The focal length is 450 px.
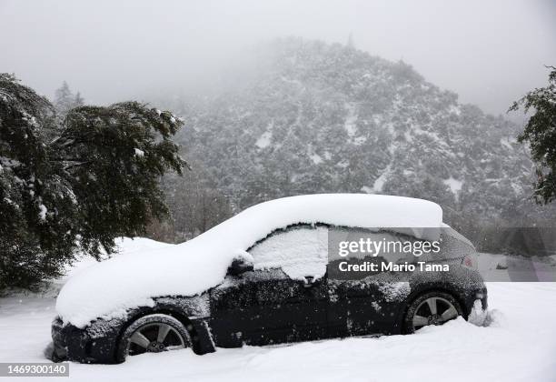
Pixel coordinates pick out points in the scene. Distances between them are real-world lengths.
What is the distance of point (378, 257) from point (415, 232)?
554 mm

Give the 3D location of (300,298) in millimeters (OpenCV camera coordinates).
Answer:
(226, 1095, 4551)

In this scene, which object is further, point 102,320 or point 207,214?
point 207,214

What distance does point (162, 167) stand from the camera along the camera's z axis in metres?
9.18

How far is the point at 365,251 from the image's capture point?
485 centimetres

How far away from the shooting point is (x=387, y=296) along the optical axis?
473 cm

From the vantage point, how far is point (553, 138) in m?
13.6

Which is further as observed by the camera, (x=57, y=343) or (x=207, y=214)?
(x=207, y=214)

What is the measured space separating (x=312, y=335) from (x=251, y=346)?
24.7 inches

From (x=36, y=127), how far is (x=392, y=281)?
5799 mm

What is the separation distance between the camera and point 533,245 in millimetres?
36375

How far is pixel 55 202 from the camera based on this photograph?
7359 millimetres

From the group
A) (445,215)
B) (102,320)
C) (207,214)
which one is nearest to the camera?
(102,320)

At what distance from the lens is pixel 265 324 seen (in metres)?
4.46

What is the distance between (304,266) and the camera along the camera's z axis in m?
4.67

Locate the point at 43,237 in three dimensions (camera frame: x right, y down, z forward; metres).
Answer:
(-3.89, 0.78, 7.42)

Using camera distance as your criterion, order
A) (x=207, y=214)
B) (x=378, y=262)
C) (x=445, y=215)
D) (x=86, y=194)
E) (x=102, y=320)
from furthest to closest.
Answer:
1. (x=445, y=215)
2. (x=207, y=214)
3. (x=86, y=194)
4. (x=378, y=262)
5. (x=102, y=320)

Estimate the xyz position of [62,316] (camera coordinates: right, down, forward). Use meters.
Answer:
(-2.06, 1.20, 4.26)

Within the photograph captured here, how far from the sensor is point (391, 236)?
494 centimetres

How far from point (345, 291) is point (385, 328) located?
59cm

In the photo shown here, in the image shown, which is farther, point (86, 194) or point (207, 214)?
point (207, 214)

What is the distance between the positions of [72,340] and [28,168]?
13.4ft

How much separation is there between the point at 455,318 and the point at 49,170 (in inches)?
255
